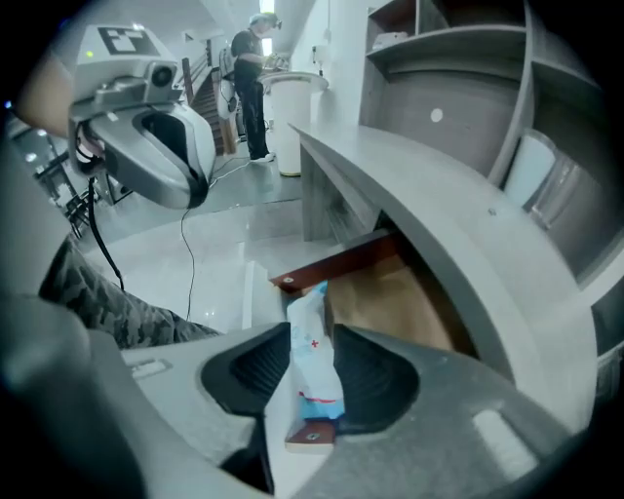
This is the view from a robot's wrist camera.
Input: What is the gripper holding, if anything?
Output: A white and blue packet with red markings
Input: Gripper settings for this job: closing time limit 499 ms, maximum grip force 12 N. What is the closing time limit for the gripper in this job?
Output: The closing time limit is 499 ms.
Input: If you stretched a string from the table at (409, 196) straight to the drawer at (390, 303), how long would it be? [cm]
Output: 14.0
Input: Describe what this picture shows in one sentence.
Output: A wide-angle view from a gripper at an open drawer in a pale desk with shelves, with a second gripper device at the upper left and a person standing in the background.
Input: Please tell me the depth of the drawer at (390, 303) as seen from the camera. [cm]
Output: 16.5
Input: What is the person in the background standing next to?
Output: A white round table
Input: what depth is the table at (409, 196) at
[cm]
Output: 7.2
